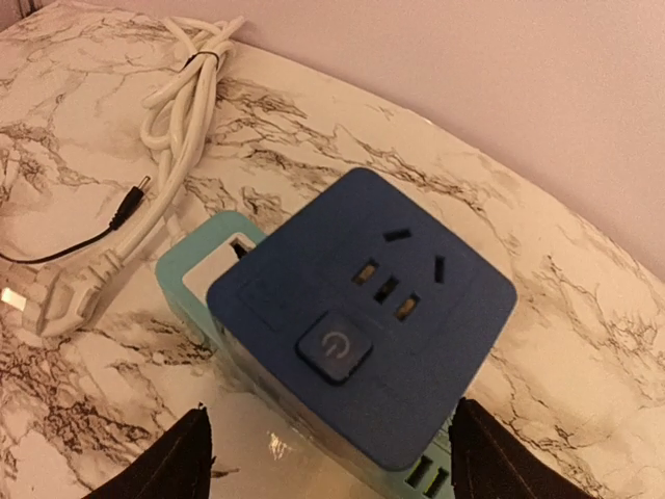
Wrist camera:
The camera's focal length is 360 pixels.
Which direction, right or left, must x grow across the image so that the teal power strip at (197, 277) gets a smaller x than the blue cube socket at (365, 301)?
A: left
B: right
B
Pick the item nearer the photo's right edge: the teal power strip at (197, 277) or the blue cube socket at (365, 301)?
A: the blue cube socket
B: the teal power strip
A
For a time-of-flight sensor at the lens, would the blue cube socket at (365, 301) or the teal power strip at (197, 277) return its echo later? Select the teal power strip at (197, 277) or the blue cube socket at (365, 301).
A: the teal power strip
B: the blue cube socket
A
